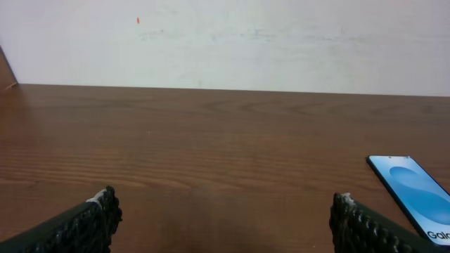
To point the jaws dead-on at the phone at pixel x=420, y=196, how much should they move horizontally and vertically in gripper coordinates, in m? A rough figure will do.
0.26 metres right and 0.15 metres down.
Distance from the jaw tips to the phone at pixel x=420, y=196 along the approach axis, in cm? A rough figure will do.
About 16 centimetres.
